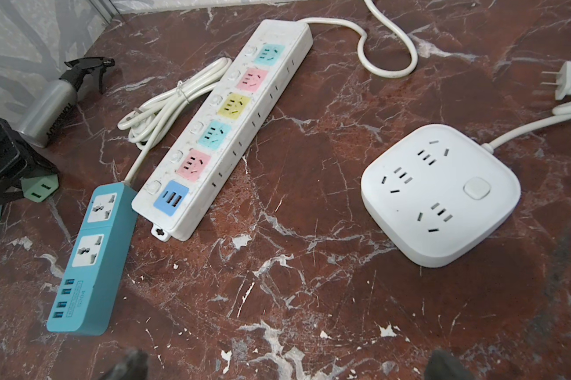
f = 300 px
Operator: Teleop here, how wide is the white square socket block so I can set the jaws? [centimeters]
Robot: The span of the white square socket block from edge to edge is 10.4 centimetres.
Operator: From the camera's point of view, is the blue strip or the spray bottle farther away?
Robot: Measured from the camera, the farther of the spray bottle and the blue strip is the spray bottle.
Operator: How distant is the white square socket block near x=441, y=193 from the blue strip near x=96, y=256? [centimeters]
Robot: The distance separating the blue strip and the white square socket block is roughly 34.7 centimetres.
